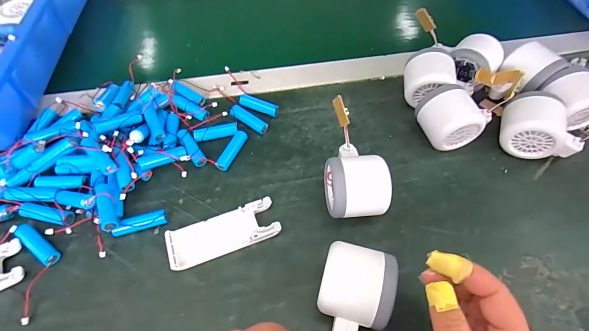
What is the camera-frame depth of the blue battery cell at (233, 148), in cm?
36.4
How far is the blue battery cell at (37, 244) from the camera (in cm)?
30.1
